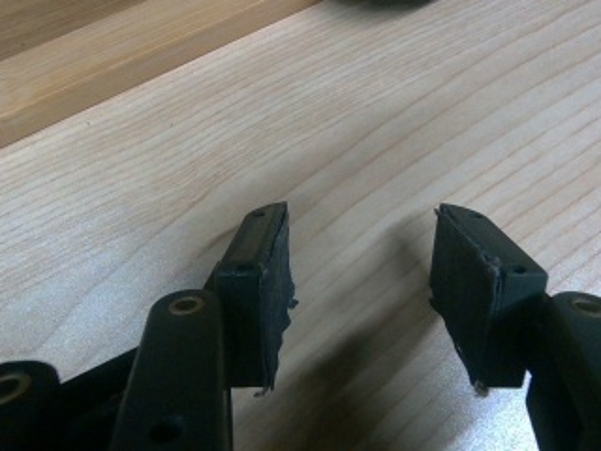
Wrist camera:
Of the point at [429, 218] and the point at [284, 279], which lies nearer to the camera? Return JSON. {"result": "point at [284, 279]"}
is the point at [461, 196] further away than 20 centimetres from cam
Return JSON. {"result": false}
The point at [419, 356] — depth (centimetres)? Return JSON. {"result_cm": 10.2}
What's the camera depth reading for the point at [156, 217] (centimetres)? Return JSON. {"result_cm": 11.9}
